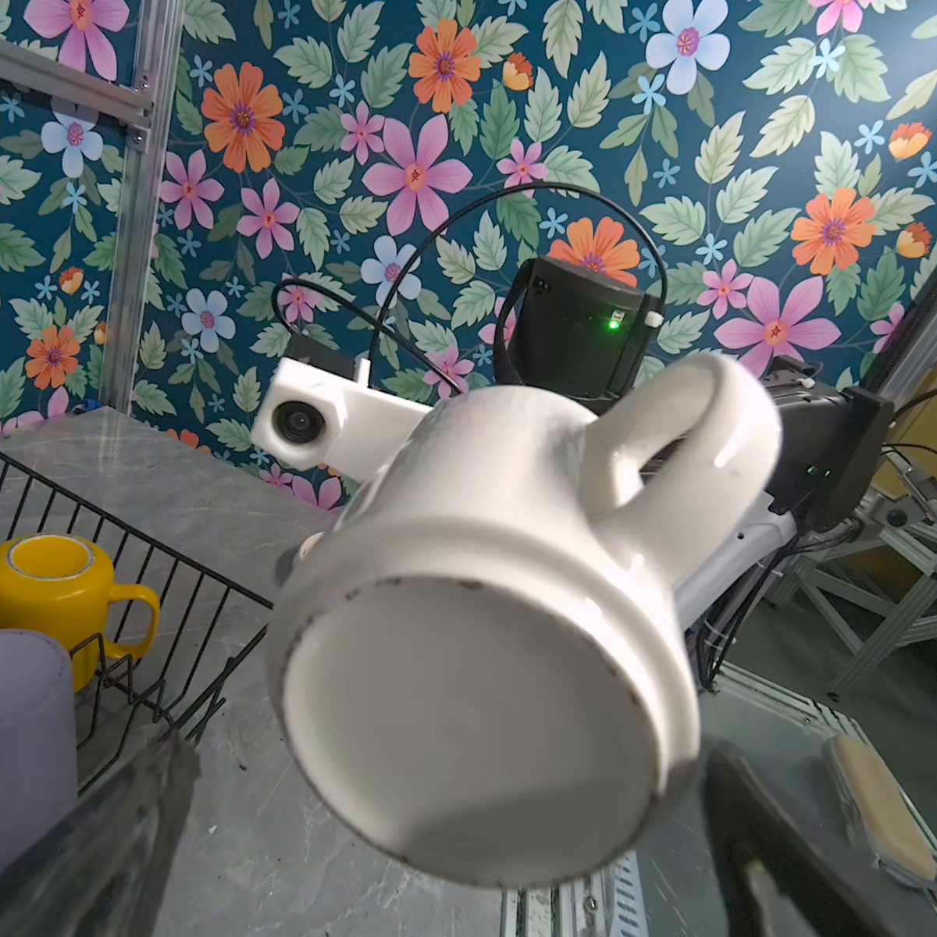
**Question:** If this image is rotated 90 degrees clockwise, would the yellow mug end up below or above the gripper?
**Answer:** Above

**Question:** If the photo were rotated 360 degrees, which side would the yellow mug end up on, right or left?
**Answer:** Left

